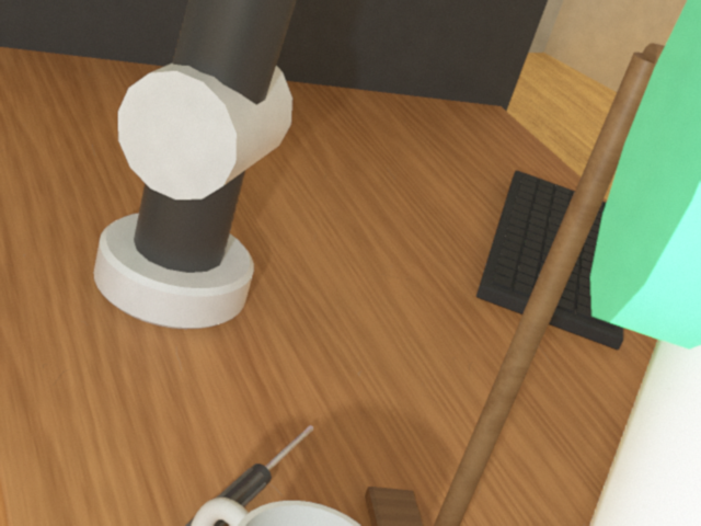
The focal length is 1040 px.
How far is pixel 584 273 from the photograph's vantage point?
3.170 feet

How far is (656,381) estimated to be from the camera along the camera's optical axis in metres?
0.25

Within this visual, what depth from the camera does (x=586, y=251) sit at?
3.317 feet

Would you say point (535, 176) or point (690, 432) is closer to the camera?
point (690, 432)

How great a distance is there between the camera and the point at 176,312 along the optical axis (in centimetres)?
72.8

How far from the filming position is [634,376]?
2.826 feet

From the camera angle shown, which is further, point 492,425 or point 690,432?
point 492,425

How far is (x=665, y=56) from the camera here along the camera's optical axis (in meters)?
0.29

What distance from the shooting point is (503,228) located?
3.316ft

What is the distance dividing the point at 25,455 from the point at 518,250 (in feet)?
1.72

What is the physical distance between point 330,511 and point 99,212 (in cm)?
45.2

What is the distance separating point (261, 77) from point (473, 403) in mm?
281

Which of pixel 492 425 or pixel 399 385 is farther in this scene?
pixel 399 385

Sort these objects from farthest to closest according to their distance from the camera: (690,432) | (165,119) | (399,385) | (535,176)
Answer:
(535,176) > (399,385) > (165,119) > (690,432)

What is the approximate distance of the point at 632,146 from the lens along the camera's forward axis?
0.29 m

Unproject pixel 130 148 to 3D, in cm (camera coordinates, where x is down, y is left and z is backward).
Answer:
(-7.6, 14.6, -69.1)

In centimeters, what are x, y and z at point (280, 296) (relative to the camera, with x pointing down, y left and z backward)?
(2.6, 5.5, -81.6)

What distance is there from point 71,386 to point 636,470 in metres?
0.48

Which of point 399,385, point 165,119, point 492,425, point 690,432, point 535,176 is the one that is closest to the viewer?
point 690,432

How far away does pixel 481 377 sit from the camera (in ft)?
2.61

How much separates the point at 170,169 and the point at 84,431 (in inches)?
7.08

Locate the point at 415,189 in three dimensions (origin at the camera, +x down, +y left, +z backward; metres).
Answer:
(-0.076, -0.067, -1.070)

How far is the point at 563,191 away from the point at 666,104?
884mm
